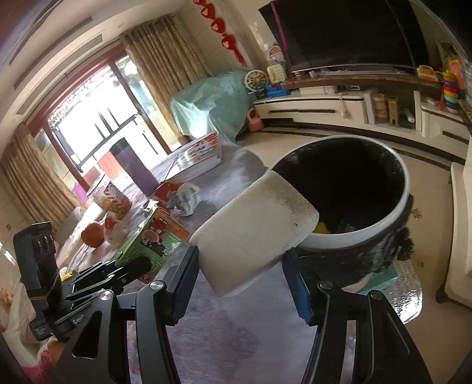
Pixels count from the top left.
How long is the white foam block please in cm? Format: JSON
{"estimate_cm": 8.2}
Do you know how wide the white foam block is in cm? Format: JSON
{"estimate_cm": 5.0}
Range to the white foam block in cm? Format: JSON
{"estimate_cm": 11.1}
